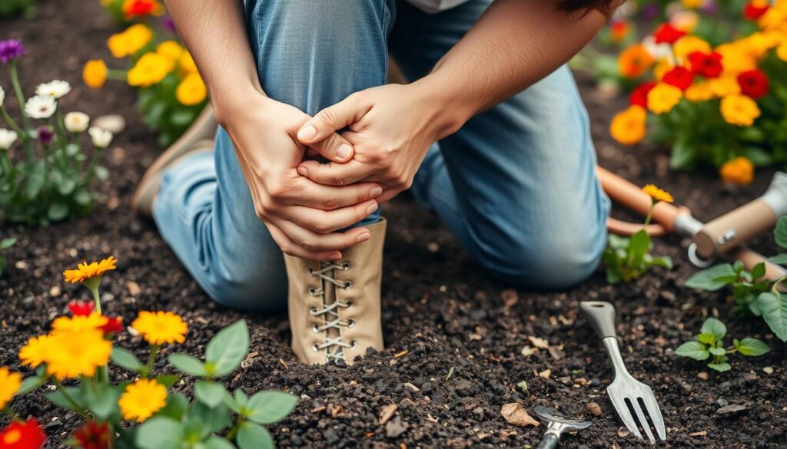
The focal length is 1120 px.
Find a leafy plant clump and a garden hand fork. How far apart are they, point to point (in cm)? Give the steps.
Leafy plant clump: pixel (634, 248), depth ≈ 135.5 cm
Garden hand fork: pixel (623, 381), depth ≈ 117.7 cm
Offset in the image plane ≈ 14.6 cm
Depth offset = 135.5 - 117.7 = 17.8 cm
Straight-line distance = sqrt(offset in the image plane^2 + depth offset^2) = sqrt(14.6^2 + 17.8^2) = 23.0 cm
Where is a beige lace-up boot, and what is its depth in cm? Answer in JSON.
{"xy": [337, 302], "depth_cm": 121.3}
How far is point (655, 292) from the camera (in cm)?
136.7
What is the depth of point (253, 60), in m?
1.195
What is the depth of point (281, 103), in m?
1.140
